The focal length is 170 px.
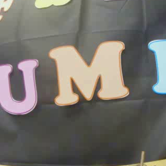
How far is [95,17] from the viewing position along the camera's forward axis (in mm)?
848

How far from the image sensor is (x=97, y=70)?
0.833 meters

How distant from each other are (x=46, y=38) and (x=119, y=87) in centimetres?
48.9

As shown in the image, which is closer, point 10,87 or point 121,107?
point 121,107

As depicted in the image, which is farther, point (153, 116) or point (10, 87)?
point (10, 87)

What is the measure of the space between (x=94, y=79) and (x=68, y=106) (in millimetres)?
201

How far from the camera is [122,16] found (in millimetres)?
824

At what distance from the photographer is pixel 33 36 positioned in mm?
899

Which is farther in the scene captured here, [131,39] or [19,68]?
[19,68]

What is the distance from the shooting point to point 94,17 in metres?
0.850

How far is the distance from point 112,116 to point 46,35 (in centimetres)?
60.2

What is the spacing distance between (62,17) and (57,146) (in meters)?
0.791

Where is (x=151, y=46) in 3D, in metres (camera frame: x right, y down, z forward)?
(0.329, -0.220, 0.792)

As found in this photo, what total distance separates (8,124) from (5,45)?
512 millimetres

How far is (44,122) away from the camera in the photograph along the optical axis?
882 mm

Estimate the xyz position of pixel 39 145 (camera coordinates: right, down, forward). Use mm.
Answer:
(-263, 375, 877)

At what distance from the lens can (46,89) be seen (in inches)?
34.55

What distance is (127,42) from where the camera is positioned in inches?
32.08

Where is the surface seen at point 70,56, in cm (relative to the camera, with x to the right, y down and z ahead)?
(-6.7, -15.3, 85.5)

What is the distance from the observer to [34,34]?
35.41 inches

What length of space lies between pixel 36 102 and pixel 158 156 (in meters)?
0.716
